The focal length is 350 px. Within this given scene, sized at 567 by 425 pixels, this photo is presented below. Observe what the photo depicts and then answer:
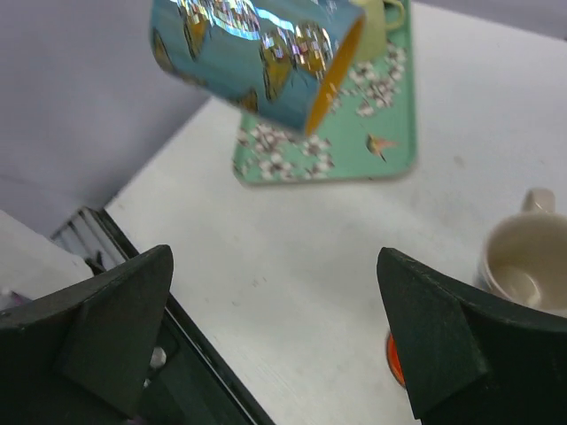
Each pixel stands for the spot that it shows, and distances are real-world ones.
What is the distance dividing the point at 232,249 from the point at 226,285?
0.059m

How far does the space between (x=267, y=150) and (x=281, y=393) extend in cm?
38.6

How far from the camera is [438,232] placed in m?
0.471

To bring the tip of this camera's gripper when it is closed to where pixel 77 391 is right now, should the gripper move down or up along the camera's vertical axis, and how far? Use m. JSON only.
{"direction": "down", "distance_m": 0.023}

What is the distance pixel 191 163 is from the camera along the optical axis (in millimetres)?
673

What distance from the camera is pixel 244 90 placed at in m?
0.200

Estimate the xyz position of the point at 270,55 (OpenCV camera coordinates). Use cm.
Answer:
(-0.6, -8.2, 18.3)

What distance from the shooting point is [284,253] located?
0.531 meters

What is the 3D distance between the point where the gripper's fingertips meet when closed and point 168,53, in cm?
14.0

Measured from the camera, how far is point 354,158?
1.825 ft

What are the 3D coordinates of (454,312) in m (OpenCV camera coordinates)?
(0.042, 0.025, 0.085)

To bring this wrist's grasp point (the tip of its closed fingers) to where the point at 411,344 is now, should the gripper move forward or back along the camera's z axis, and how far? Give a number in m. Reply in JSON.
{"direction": "back", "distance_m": 0.037}

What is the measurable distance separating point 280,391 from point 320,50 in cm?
42.0

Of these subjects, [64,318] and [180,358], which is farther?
[180,358]

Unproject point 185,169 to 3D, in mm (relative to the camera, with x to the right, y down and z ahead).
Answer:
(-185, -80, 672)

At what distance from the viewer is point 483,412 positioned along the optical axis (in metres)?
0.076

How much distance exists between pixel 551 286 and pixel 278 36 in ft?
1.251

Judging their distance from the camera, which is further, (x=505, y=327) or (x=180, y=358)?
(x=180, y=358)

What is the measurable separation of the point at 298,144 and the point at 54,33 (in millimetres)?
413

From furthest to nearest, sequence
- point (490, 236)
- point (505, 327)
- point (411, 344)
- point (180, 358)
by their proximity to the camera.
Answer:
1. point (180, 358)
2. point (490, 236)
3. point (411, 344)
4. point (505, 327)

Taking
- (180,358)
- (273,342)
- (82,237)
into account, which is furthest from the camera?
(82,237)

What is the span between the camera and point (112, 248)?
646 mm

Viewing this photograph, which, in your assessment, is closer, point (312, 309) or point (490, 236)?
point (490, 236)

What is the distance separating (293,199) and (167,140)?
371 millimetres

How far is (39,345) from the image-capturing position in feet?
0.216

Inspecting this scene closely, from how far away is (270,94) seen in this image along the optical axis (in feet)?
0.635

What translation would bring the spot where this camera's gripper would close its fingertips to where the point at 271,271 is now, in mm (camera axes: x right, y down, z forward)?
(-12, 72, 377)
